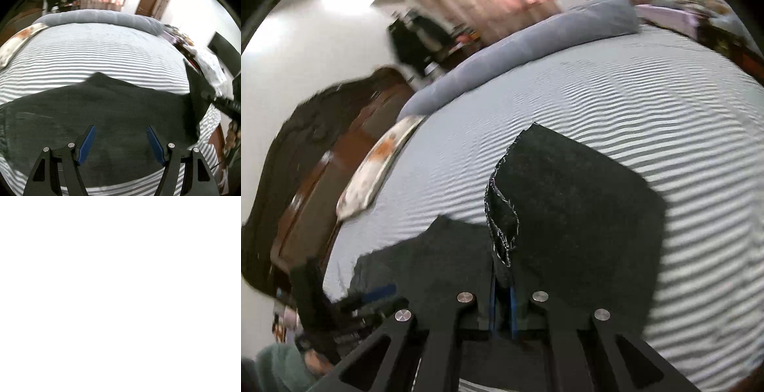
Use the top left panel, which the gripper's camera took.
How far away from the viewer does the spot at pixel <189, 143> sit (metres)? 0.216 metres or so.
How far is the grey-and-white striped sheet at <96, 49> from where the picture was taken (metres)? The depth is 0.341 metres.
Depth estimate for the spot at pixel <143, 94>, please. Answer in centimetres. The depth is 26.4 centimetres.
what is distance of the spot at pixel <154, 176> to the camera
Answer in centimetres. About 14.8 centimetres from the camera.
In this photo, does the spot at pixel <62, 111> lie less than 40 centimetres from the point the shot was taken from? Yes.
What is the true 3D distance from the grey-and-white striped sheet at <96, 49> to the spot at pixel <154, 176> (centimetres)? Roughly 46.5 centimetres.
